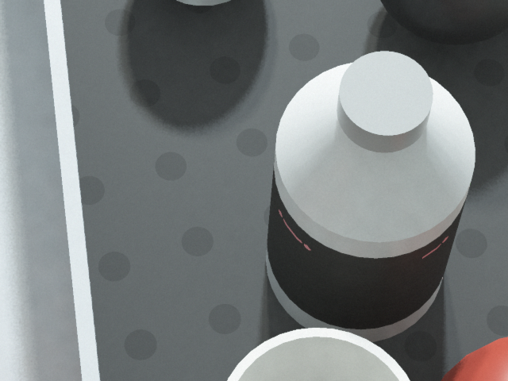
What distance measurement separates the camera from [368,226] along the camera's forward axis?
714 mm

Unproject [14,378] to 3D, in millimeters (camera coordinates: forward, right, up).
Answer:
(794, -87, -69)

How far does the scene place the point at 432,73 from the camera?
0.85 m

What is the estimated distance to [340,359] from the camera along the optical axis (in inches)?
28.05

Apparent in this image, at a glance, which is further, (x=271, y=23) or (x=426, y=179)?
(x=271, y=23)

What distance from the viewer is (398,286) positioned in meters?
0.76

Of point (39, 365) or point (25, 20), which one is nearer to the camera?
point (39, 365)

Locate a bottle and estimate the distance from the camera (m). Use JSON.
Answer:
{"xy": [367, 196], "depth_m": 0.709}

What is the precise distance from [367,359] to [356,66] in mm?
95

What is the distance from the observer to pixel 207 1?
83.6 cm

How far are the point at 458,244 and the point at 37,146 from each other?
0.17m

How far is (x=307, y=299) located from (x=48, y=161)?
0.12m

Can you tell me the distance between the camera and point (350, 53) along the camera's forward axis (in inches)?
33.69

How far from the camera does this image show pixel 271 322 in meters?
0.81

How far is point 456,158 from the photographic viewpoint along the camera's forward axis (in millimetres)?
721

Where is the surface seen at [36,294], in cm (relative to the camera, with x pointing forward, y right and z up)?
(80.8, -8.1, -3.8)

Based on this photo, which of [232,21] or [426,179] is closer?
[426,179]

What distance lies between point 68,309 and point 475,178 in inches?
6.46
